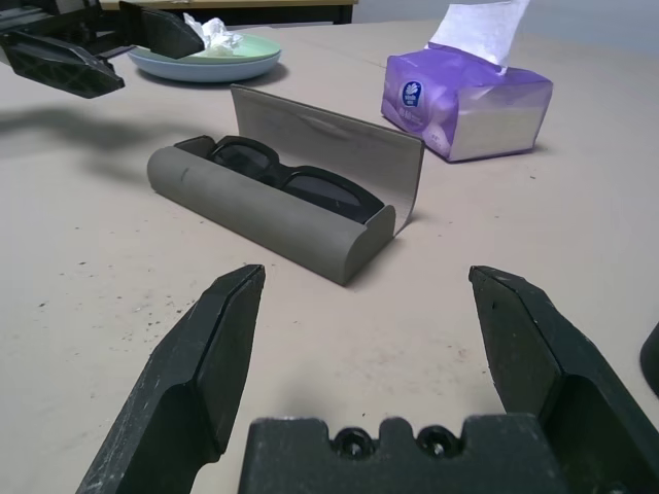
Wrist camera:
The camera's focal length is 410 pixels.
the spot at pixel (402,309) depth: 0.206 m.
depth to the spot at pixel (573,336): 0.087 m.
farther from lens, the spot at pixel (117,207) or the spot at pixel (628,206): The spot at pixel (628,206).
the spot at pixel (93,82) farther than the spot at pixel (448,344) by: 0.054 m.
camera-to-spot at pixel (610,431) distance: 0.071 m.
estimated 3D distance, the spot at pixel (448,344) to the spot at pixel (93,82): 0.247 m.
